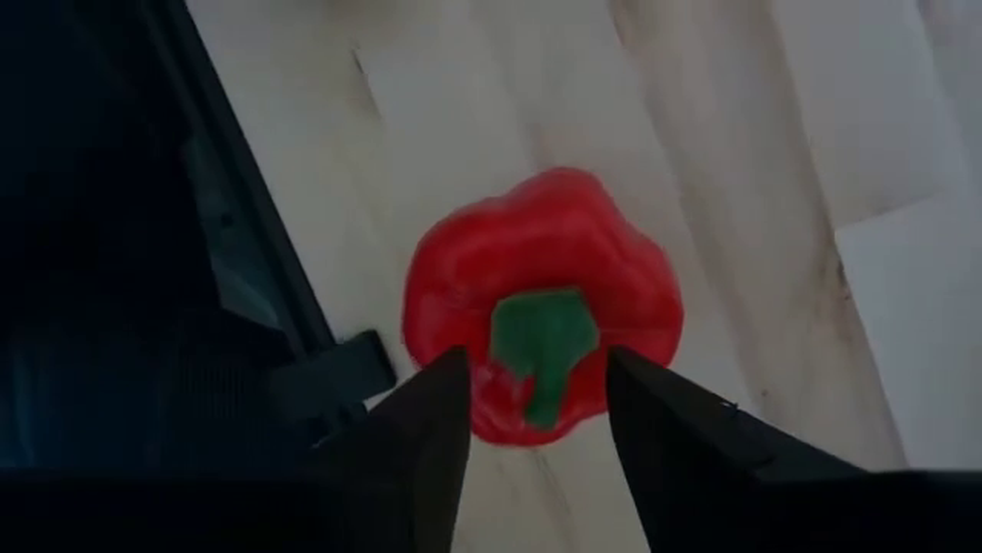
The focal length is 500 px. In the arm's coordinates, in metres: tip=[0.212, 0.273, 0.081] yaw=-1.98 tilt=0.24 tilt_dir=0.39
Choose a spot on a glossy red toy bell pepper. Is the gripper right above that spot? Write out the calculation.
Glossy red toy bell pepper: pixel (540, 300)
Where the gripper would land: (545, 355)
Error right in the image ≈ -0.001 m
Error up in the image ≈ 0.013 m
Image right, in the arm's axes = (cos(yaw), sin(yaw)) = (cos(-1.98), sin(-1.98)) = (-0.398, -0.917)
Image up, in the arm's axes = (-sin(yaw), cos(yaw)) = (0.917, -0.398)
Move = error right * image right + error up * image up = -0.001 * (-0.398, -0.917) + 0.013 * (0.917, -0.398) = (0.012, -0.004) m
Goal = tip + move = (0.212, 0.273) + (0.012, -0.004) = (0.224, 0.269) m
Length of the move = sqrt(0.012^2 + (-0.004)^2) = 0.013 m
Lined up (within 0.02 m)? 0.013 < 0.02, so yes
